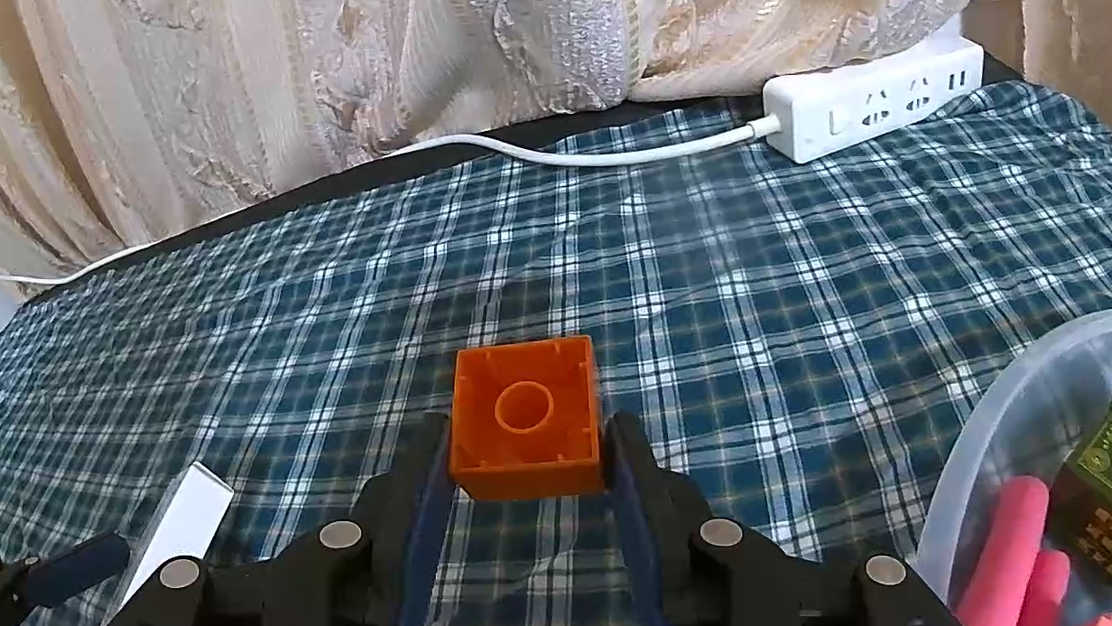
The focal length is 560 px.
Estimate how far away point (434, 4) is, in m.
0.313
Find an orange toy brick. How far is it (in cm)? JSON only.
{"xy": [524, 430], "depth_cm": 10.8}
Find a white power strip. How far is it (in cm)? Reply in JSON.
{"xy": [875, 109], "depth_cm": 27.8}
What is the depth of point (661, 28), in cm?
32.5
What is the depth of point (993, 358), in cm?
16.0
